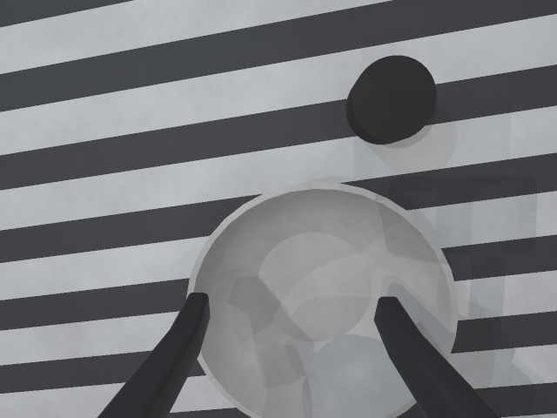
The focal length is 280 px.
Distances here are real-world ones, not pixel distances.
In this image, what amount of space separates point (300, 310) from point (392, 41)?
0.514 ft

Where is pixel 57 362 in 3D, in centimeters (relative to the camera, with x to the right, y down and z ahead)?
(-14.6, 10.2, 18.3)

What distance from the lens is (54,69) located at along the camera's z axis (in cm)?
15.8

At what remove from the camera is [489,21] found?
14.2 cm

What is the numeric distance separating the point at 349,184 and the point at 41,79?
0.614 feet

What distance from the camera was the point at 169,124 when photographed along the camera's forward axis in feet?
0.520

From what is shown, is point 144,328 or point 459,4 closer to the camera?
point 459,4

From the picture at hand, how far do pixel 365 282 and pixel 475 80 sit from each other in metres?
0.123

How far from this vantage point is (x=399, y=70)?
5.17 inches

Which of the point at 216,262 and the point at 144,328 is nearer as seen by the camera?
the point at 216,262

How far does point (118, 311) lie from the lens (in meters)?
0.176

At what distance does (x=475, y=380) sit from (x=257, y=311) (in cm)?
13.9

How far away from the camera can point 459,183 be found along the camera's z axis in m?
0.153

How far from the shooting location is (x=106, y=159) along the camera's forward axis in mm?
163

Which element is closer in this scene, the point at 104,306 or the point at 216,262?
the point at 216,262

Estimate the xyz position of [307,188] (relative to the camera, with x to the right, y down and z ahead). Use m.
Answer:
(0.013, -0.009, 0.122)

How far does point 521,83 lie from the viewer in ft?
0.474
